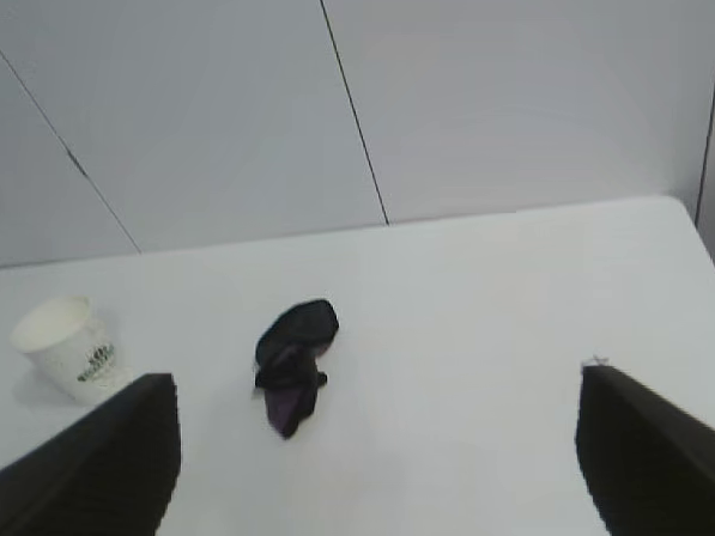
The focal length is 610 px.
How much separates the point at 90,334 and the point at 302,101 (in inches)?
13.42

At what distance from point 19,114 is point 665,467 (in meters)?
0.86

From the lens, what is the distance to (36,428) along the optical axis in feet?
2.23

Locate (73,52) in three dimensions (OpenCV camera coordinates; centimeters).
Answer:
(-32.3, -24.6, 70.6)

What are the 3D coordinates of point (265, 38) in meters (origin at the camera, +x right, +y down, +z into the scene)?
(-0.099, -0.246, 0.659)

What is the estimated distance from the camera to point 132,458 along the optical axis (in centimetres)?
10.1

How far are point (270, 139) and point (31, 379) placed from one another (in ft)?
1.33

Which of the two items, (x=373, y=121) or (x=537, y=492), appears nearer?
(x=537, y=492)

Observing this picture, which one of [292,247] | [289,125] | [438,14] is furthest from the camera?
[292,247]

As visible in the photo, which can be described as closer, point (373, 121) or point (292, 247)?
point (373, 121)

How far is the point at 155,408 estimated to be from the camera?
0.11 m

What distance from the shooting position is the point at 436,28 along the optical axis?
62.3cm

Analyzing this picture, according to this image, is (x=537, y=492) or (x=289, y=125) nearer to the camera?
(x=537, y=492)

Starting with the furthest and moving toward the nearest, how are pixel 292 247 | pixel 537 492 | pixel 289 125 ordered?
pixel 292 247
pixel 289 125
pixel 537 492

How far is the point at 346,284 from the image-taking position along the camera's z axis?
758 millimetres

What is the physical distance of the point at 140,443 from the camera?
10.4 centimetres

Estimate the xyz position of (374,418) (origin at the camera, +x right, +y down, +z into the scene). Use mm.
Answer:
(16, 141, 581)

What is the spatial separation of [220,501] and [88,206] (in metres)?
0.51

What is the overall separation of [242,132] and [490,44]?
0.31 m

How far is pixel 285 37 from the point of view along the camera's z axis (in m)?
0.65

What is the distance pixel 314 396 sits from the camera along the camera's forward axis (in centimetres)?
57.1

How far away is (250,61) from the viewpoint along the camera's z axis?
2.231ft

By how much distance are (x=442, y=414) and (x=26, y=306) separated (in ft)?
2.11
